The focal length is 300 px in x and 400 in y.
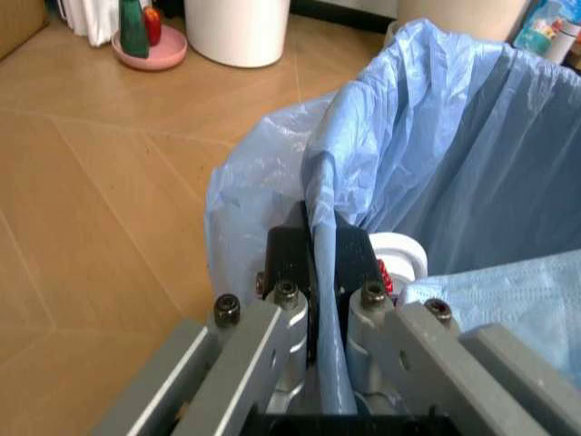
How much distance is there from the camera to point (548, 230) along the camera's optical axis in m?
0.203

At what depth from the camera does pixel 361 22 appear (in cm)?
139.8

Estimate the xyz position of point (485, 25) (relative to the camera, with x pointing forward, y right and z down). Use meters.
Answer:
(0.906, 0.613, -0.452)

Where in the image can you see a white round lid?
(399, 254)

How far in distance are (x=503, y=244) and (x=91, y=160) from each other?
0.726 metres

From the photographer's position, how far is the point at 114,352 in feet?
1.396

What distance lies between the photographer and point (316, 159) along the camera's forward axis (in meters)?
0.129

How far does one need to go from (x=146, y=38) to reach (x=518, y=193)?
3.144ft

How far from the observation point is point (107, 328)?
1.453 feet

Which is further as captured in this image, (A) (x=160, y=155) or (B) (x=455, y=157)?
(A) (x=160, y=155)

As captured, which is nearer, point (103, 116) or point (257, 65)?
point (103, 116)

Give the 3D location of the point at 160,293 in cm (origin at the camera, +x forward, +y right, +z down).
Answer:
(48.8, -21.6, 9.4)

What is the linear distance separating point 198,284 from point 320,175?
0.436 metres

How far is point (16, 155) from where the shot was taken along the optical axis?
1.956ft

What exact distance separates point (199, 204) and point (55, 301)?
10.45 inches

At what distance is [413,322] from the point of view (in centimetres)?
7.5

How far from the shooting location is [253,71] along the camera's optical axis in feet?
3.208

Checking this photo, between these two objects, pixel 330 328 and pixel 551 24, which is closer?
pixel 330 328
